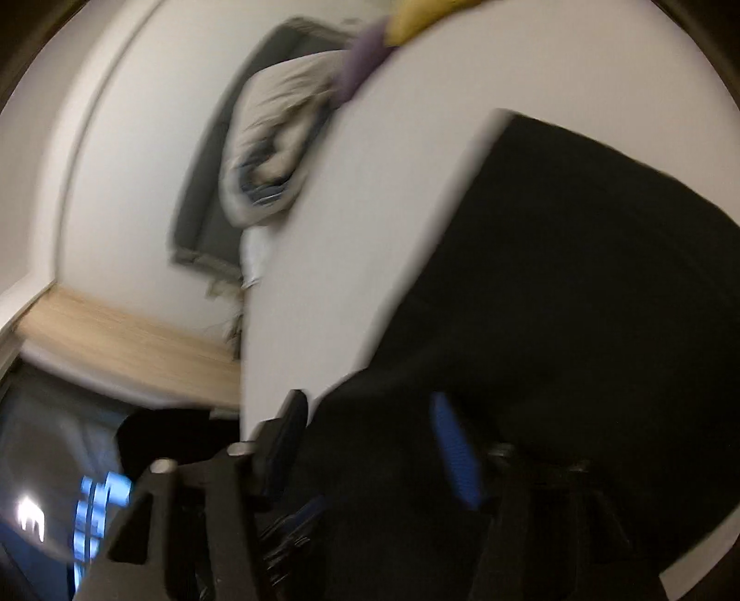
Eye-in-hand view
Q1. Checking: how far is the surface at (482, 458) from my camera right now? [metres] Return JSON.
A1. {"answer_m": 0.08}

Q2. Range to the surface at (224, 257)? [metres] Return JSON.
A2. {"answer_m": 1.86}

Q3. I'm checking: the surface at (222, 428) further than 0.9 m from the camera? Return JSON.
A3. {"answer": true}

